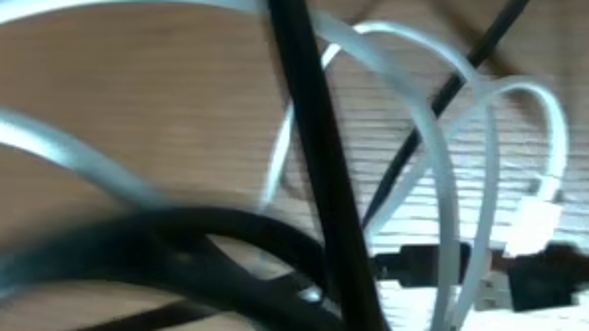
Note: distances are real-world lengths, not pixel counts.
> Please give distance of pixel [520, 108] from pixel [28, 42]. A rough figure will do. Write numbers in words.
Nineteen centimetres.
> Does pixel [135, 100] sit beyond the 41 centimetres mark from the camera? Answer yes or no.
No.
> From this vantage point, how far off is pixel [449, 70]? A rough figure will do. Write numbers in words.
Twenty centimetres.
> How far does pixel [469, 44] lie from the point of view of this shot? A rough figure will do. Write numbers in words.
Nineteen centimetres.
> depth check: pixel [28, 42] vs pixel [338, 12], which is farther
Pixel [28, 42].
